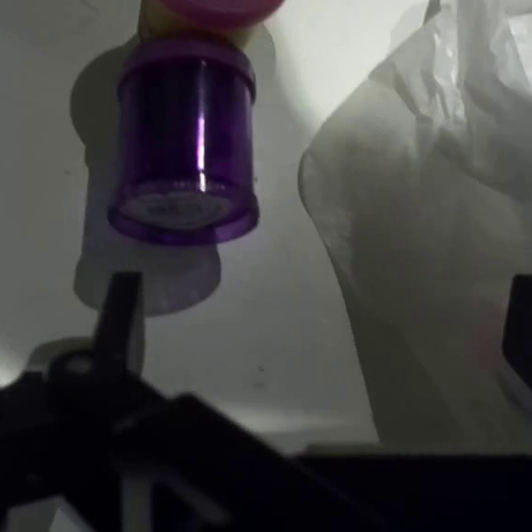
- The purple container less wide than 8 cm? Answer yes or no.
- yes
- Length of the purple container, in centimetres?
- roughly 6.3 cm
